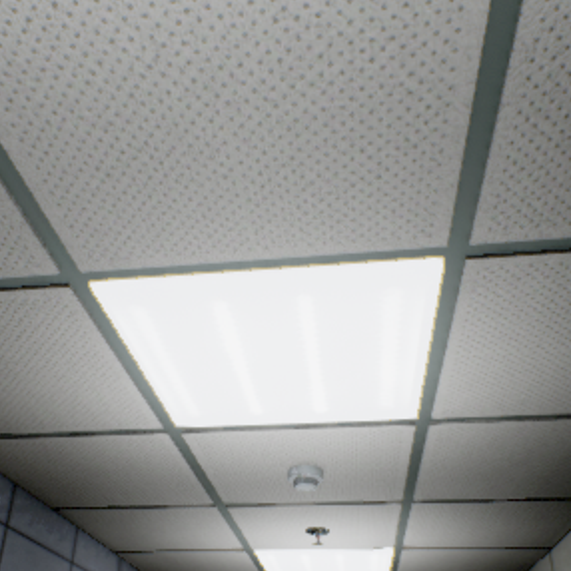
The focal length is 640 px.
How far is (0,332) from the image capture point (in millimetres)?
1954

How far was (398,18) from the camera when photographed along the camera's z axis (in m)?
1.18

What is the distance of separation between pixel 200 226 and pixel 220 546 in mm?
3097

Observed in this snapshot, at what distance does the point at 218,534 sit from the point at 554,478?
200cm

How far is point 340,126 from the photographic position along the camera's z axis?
1355 millimetres

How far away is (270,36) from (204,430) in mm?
1710

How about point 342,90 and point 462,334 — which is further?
point 462,334

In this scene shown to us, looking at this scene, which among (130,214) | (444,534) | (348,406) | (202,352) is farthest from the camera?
(444,534)

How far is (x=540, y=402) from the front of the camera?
90.7 inches

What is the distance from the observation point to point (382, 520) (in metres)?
3.50

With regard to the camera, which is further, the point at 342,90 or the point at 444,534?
the point at 444,534

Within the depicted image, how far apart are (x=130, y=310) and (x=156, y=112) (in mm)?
697

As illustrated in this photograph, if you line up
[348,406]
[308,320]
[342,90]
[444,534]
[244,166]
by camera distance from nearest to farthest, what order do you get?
[342,90]
[244,166]
[308,320]
[348,406]
[444,534]

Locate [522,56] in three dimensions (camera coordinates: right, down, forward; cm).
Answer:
(41, -39, 124)

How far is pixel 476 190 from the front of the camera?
1.51 m

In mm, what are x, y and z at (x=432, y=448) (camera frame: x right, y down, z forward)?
(621, 698, 2652)

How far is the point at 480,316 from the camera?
188 centimetres

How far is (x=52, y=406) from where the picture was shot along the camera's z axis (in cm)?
236

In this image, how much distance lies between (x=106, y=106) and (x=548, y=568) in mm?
4144

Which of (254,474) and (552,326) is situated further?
(254,474)

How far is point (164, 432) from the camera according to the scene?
256 cm

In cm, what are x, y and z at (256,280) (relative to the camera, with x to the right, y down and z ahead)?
(-8, 0, 175)

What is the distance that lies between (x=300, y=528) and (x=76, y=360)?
83.9 inches
